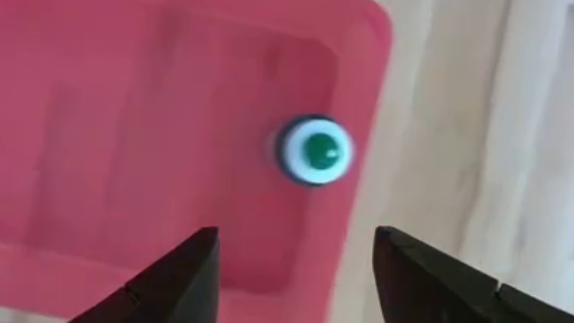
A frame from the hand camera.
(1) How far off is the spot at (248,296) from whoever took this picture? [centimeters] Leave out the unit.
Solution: 29.1
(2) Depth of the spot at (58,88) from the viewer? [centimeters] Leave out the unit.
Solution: 27.3
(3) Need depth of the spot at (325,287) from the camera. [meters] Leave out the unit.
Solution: 0.296
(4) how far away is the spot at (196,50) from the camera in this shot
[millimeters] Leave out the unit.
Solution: 281
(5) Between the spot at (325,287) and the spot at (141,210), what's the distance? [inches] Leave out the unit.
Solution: 5.0
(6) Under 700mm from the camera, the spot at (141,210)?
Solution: Yes
